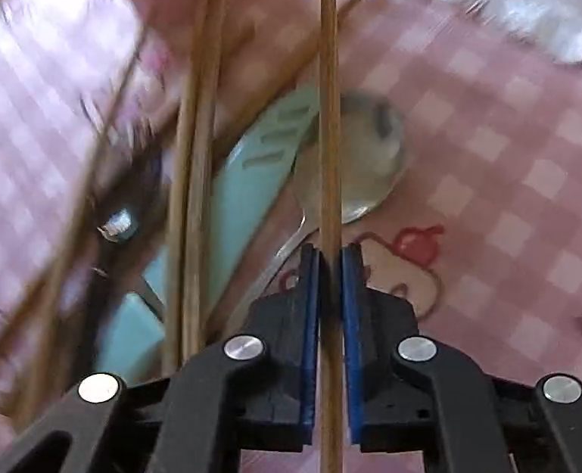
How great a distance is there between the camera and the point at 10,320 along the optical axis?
0.182 meters

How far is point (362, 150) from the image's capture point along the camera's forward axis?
16.1 cm

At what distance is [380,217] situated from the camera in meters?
0.155

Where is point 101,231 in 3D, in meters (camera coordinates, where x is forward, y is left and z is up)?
(0.173, 0.074, -0.001)

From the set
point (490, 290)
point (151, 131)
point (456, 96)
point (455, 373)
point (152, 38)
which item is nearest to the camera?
point (455, 373)

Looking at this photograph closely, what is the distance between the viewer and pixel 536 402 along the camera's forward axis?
0.065 metres

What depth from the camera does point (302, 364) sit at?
0.266ft

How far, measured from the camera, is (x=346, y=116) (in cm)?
16.7

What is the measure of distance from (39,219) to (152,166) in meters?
0.067

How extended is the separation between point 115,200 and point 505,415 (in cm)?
15.8

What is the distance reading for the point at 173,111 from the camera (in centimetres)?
19.0

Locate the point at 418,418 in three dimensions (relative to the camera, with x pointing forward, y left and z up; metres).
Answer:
(0.069, -0.019, -0.030)

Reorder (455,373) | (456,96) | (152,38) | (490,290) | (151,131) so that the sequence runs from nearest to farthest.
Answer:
(455,373) < (490,290) < (456,96) < (151,131) < (152,38)

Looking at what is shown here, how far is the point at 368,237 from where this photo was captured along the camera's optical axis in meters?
0.154

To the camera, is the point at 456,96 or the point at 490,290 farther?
the point at 456,96

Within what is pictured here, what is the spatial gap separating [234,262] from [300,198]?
0.032 meters

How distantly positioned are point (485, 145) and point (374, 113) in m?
0.042

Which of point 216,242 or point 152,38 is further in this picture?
point 152,38

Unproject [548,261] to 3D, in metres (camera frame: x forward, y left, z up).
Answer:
(0.134, -0.081, -0.011)

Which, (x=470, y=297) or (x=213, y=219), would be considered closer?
(x=470, y=297)

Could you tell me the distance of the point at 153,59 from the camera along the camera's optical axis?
207 mm

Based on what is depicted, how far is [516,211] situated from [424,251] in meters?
0.034

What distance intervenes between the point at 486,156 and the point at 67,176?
0.585 feet
